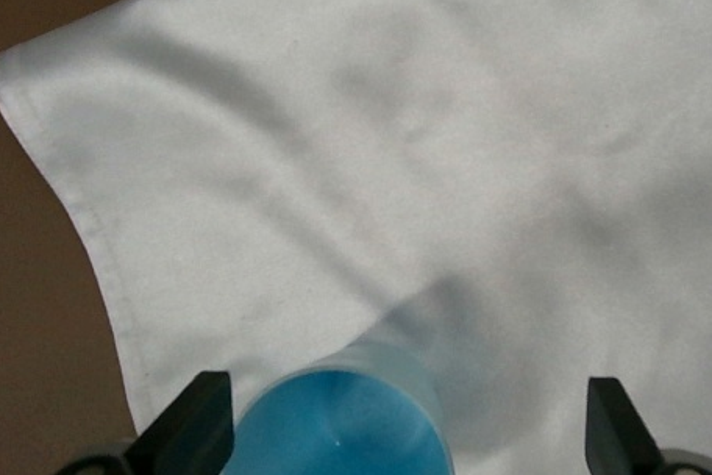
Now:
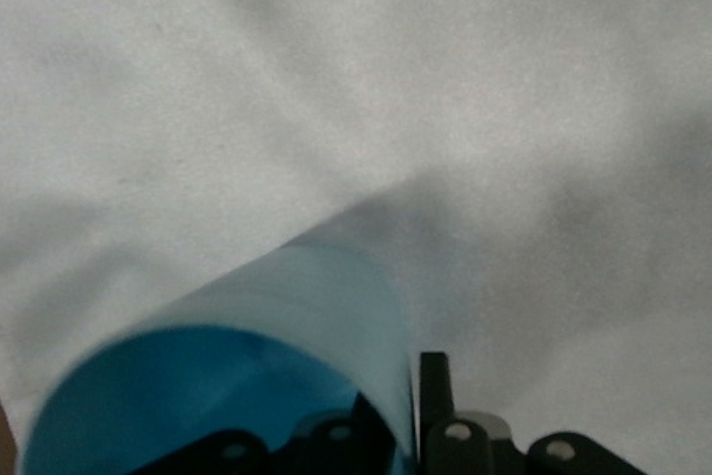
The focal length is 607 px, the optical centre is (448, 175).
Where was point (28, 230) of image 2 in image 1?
[178, 356]
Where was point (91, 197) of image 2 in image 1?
[221, 331]
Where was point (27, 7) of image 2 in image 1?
[184, 206]
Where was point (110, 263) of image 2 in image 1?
[233, 377]
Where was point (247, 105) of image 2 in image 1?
[327, 263]
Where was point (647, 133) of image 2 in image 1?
[598, 268]
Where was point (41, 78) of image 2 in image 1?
[191, 252]
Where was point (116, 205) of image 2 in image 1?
[238, 335]
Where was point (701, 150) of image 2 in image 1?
[637, 278]
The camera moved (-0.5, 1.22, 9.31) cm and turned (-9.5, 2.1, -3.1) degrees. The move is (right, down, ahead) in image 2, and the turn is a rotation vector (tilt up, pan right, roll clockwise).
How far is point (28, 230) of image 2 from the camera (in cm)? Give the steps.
Match in image 1: (178, 356)
Lens distortion: small
Without the rotation = (178, 356) rotated by (9.5, -2.1, 3.1) degrees = (154, 238)
Disparity in x = 154 - 28 = 126 px
Pixels from centre = 154 - 448 = -294 px
Depth = (focal length * move right - pixels from centre * move ahead) / disparity = (607 * (-0.5) - (-294) * 9.31) / 126 = (-303.5 - (-2737.14)) / 126 = 2433.64 / 126 = 19.3 cm
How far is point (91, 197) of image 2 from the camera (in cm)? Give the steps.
Match in image 1: (221, 331)
Lens distortion: small
Without the rotation = (221, 331) rotated by (9.5, -2.1, 3.1) degrees = (196, 216)
Disparity in x = 196 - 91 = 105 px
Pixels from centre = 196 - 448 = -252 px
Depth = (focal length * move right - pixels from centre * move ahead) / disparity = (607 * (-0.5) - (-252) * 9.31) / 105 = (-303.5 - (-2346.12)) / 105 = 2042.62 / 105 = 19.5 cm
